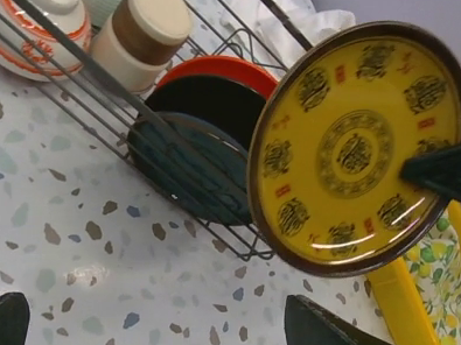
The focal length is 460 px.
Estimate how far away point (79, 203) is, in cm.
42.1
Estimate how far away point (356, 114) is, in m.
0.27
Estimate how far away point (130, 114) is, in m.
0.49
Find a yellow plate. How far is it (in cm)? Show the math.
Pixel: (378, 97)
Endpoints: (313, 272), (402, 23)
Apparent size = sqrt((402 - 313)^2 + (272 - 23)^2) = 264 px
Physical size: about 14.9 cm
Distance from the camera = focal length * physical size / apparent size = 460 * 14.9 / 264 = 26.0 cm
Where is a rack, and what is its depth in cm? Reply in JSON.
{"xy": [104, 113], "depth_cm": 47.0}
